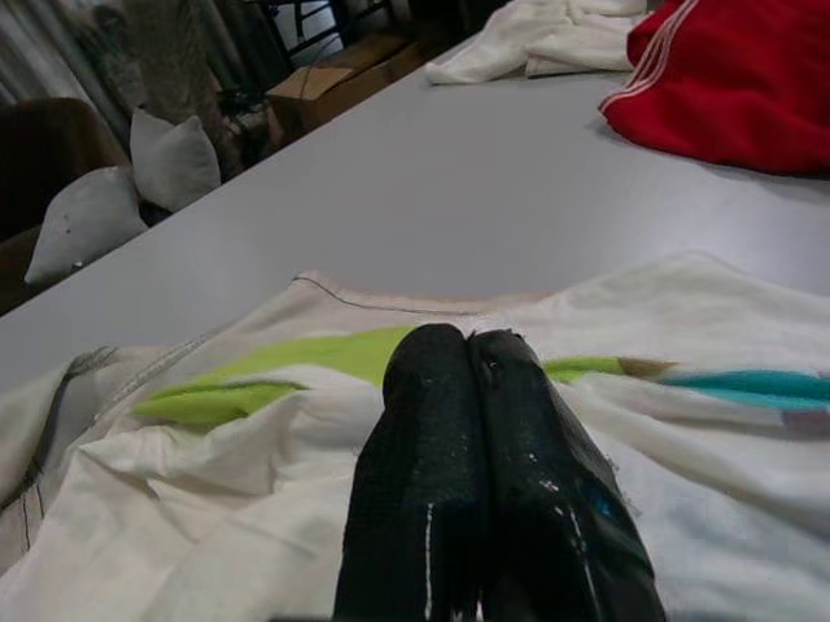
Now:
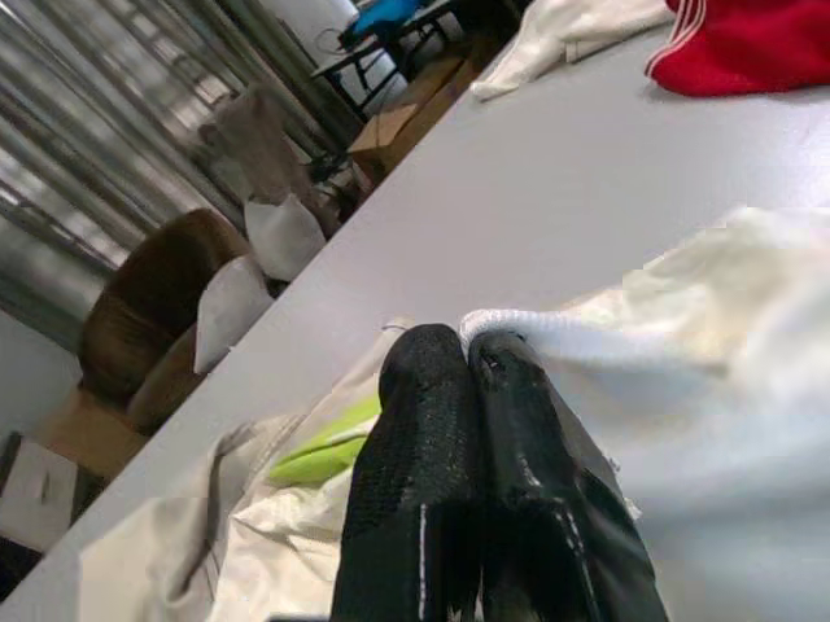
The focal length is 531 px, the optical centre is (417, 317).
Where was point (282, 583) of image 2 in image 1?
[128, 532]
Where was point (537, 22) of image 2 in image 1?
[501, 29]
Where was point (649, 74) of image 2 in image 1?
[601, 110]
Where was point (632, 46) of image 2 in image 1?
[589, 80]
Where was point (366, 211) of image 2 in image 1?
[285, 157]
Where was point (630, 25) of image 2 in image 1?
[592, 61]
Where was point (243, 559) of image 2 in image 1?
[81, 498]
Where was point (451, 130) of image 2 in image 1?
[394, 103]
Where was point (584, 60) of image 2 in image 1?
[541, 78]
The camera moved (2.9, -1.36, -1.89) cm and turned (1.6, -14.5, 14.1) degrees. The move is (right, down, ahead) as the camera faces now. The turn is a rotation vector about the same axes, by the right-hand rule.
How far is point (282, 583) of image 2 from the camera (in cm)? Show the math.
Same point in image 1: (128, 532)
Lens distortion: small
Without the rotation = (128, 532) rotated by (-1.6, 14.5, -14.1) degrees = (337, 574)
Disparity in x = 337 − 282 = 55 px
Pixels from centre = 337 − 417 = -80 px
Depth = (focal length × move right − pixels from centre × move ahead) / disparity = (531 × 2.9 − (-80) × (-1.89)) / 55 = (1539.9 − 151.2) / 55 = 1388.7 / 55 = 25.2 cm
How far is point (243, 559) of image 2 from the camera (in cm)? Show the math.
Same point in image 1: (81, 498)
Lens distortion: small
Without the rotation = (81, 498) rotated by (-1.6, 14.5, -14.1) degrees = (291, 549)
Disparity in x = 291 − 243 = 48 px
Pixels from centre = 291 − 417 = -126 px
Depth = (focal length × move right − pixels from centre × move ahead) / disparity = (531 × 2.9 − (-126) × (-1.89)) / 48 = (1539.9 − 238.14) / 48 = 1301.76 / 48 = 27.1 cm
